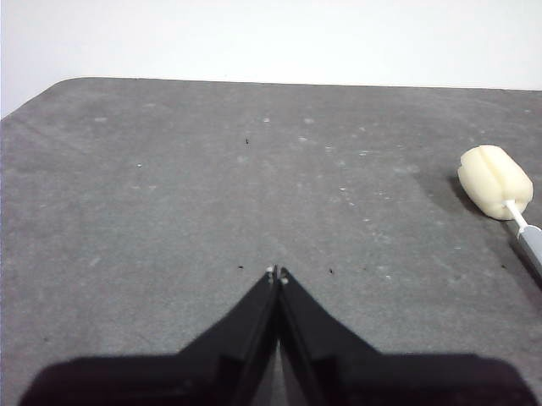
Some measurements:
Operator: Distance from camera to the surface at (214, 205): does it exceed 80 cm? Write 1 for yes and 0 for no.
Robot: 0
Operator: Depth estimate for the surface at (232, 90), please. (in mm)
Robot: ~679 mm
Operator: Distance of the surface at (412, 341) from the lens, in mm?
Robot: ~250 mm
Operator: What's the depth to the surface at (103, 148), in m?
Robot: ~0.464 m
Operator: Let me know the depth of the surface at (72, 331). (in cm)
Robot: ~24.5 cm
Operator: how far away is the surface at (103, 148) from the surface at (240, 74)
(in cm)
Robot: ~33.7 cm
